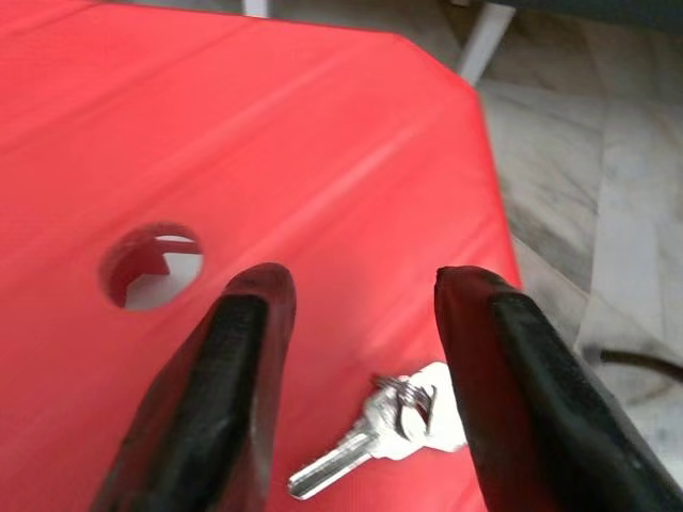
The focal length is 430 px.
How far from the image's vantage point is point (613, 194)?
2.548ft

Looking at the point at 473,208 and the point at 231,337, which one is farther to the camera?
the point at 473,208

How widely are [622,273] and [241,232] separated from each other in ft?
2.465

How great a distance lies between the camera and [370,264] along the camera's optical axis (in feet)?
0.483

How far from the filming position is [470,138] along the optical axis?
186 millimetres

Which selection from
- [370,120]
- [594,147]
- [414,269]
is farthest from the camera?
[594,147]

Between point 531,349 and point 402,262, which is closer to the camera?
point 531,349

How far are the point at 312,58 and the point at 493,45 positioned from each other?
0.683 m

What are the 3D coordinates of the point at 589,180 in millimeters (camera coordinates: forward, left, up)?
(781, -454, 134)

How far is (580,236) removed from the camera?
72.5 centimetres

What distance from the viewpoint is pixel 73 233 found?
0.475 feet

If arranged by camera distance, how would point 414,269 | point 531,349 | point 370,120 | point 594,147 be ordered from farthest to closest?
point 594,147 → point 370,120 → point 414,269 → point 531,349

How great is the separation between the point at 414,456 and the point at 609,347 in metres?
0.650

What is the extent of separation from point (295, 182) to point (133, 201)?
2.24 inches

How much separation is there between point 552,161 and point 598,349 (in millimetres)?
346

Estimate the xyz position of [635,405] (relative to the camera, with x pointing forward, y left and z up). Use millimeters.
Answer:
(618, -426, -220)

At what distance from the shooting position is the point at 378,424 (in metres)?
0.120

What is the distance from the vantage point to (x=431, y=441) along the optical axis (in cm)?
11.8

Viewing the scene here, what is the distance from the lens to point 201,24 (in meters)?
0.183

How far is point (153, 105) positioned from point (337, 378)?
12.1 centimetres

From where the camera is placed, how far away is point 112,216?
0.150 m

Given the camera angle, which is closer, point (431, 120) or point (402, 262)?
point (402, 262)

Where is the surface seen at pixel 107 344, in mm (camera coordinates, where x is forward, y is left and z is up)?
(129, 70, -27)
